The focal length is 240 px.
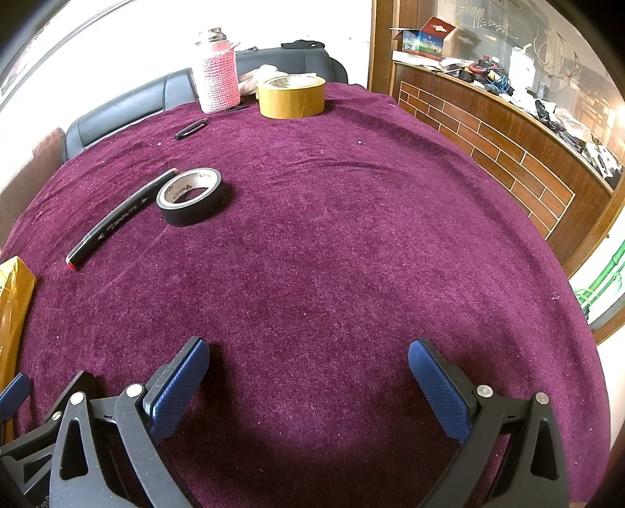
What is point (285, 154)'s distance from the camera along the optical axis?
228mm

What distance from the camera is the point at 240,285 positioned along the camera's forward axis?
0.134 m

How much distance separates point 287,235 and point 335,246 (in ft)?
0.107

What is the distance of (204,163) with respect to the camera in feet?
0.734

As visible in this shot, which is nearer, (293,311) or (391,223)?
(293,311)

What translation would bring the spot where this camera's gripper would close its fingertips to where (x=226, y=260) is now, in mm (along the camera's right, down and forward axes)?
(-53, -42, 15)

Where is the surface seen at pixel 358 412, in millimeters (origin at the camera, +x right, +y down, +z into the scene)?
(22, 66, 93)

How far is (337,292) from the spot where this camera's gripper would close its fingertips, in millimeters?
27

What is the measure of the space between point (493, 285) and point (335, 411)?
0.435 feet

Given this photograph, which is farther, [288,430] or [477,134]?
[477,134]

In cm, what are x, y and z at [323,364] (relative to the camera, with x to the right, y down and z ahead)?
(0.7, 4.6, 10.7)

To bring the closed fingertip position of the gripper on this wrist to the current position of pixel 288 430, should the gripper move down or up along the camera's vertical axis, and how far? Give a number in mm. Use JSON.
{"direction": "down", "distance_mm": 36}

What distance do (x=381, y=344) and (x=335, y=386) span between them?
32mm

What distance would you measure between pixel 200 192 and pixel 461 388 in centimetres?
22.6

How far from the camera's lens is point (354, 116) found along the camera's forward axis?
0.290 m

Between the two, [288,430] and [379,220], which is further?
[379,220]

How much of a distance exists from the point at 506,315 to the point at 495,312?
0.035ft

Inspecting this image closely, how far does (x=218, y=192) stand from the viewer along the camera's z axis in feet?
0.561

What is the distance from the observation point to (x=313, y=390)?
100 millimetres

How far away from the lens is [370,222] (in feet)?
0.538

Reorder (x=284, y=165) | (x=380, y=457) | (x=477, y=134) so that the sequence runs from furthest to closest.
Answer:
(x=477, y=134) > (x=284, y=165) > (x=380, y=457)

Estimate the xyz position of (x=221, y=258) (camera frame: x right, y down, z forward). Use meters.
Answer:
(-0.056, -0.006, 0.145)

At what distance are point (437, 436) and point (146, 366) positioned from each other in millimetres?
155

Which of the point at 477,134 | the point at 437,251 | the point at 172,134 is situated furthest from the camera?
the point at 477,134

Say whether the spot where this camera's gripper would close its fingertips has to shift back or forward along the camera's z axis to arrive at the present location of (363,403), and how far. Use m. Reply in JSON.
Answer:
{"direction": "back", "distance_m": 0.034}

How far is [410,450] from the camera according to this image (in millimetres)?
79

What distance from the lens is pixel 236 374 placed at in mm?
104
